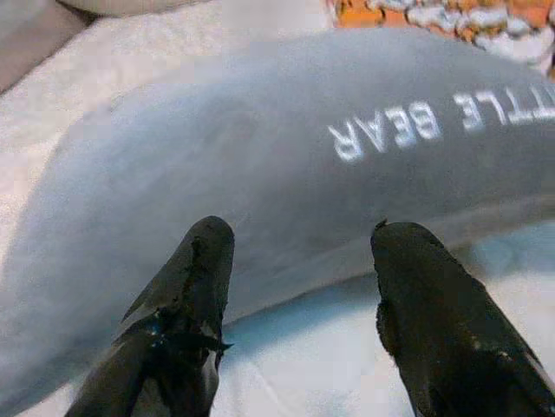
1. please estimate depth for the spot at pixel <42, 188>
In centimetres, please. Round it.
Approximately 22 centimetres.
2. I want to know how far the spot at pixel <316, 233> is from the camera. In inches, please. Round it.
Approximately 8 inches.
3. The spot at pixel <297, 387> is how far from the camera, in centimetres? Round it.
Approximately 24 centimetres.
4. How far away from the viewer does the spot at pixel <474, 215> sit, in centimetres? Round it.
Approximately 21 centimetres.
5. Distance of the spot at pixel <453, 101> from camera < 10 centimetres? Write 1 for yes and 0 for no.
0
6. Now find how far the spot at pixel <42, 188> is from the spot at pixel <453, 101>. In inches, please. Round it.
Approximately 10 inches.
